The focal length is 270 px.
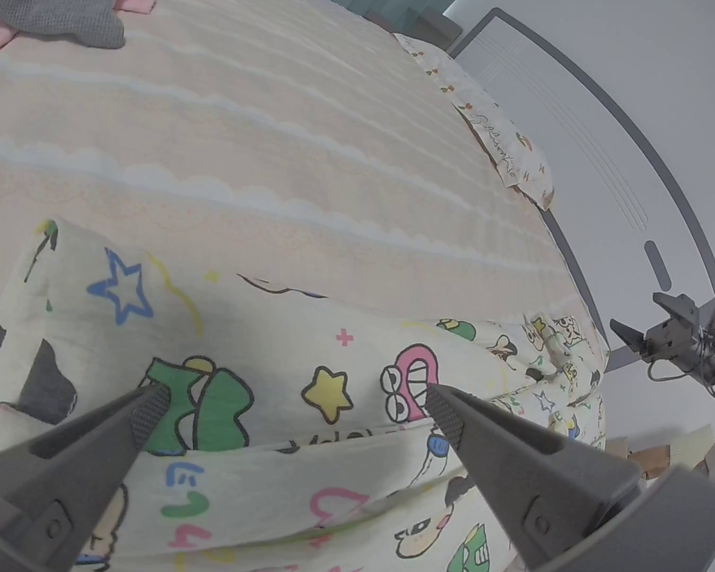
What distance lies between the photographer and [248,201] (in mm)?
132

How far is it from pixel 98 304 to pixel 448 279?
0.772 ft

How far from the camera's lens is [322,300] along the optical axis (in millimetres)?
128

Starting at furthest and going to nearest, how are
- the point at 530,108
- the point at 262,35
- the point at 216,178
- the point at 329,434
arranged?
1. the point at 530,108
2. the point at 262,35
3. the point at 216,178
4. the point at 329,434

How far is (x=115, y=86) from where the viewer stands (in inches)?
3.80

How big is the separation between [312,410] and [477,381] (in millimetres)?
121

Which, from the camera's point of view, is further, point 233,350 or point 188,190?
point 188,190

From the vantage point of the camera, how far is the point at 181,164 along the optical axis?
112 mm

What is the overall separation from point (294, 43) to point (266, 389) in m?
0.40

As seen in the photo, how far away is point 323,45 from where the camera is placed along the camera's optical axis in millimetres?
328

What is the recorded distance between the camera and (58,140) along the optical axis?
0.227 ft

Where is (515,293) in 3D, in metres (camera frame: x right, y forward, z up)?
(0.202, 0.340, -0.012)

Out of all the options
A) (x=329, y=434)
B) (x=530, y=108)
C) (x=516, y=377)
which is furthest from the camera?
(x=530, y=108)

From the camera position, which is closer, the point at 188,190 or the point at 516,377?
the point at 188,190

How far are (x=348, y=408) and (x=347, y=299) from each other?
59mm

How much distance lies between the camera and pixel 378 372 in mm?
131

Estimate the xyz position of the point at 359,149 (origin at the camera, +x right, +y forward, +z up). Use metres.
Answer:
(0.005, 0.229, 0.120)

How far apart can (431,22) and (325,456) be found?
5.827 ft

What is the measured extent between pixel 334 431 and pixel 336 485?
21mm

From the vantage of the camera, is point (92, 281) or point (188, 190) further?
point (188, 190)

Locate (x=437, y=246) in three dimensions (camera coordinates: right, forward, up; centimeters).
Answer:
(7.2, 24.6, 3.4)

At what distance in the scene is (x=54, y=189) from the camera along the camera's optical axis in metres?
0.07

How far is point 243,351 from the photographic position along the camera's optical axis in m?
0.09
